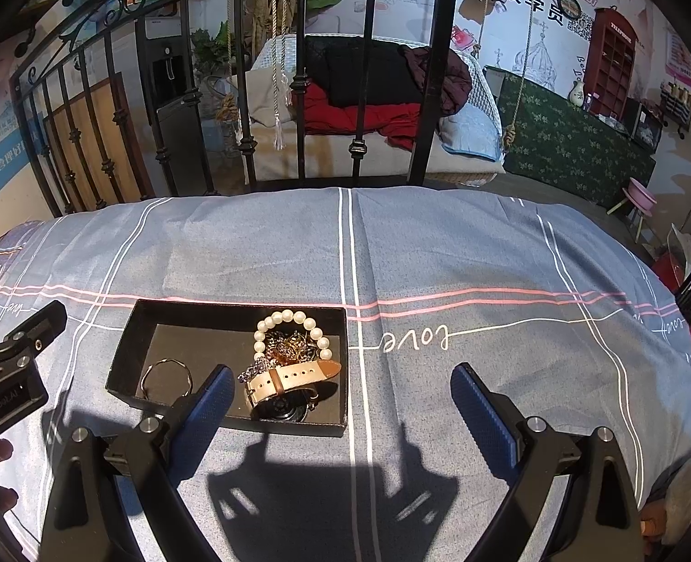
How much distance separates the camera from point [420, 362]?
22.7 cm
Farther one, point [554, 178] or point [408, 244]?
Point [554, 178]
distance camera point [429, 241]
32.6 cm
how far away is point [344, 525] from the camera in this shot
14.0 cm
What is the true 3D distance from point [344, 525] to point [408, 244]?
28.8 cm
